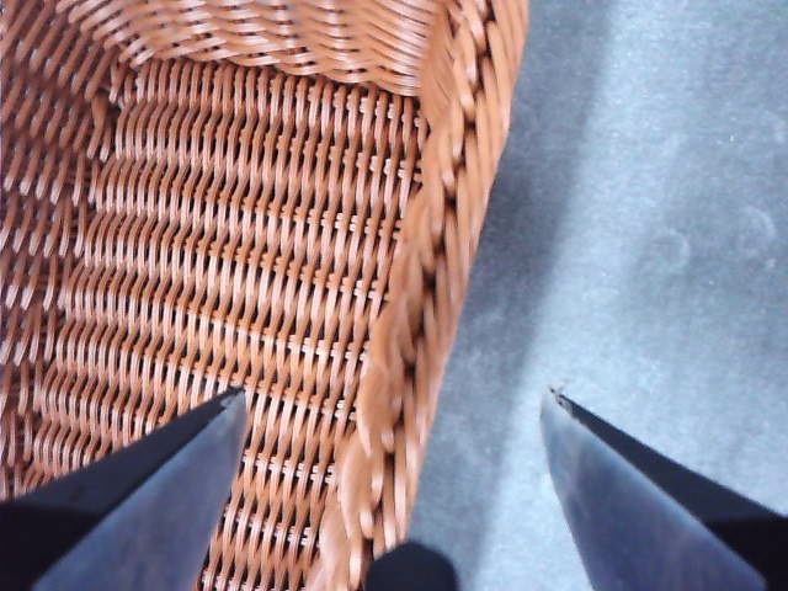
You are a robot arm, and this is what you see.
Q1. How far to the side of the end effector does the brown wicker basket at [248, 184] lie? Report lengths in mm. Reply in plain English.
A1. I'd say 56 millimetres to the left.

Q2. Gripper frame: the brown wicker basket's up/down offset from the tool axis? Report lengths in mm. Reply in plain English.
A2. 36 millimetres up in the tool frame.

Q3. From the tips of the fingers, how far forward along the approach axis is the brown wicker basket? Report lengths in mm. Reply in plain English.
A3. The brown wicker basket is 88 millimetres ahead.

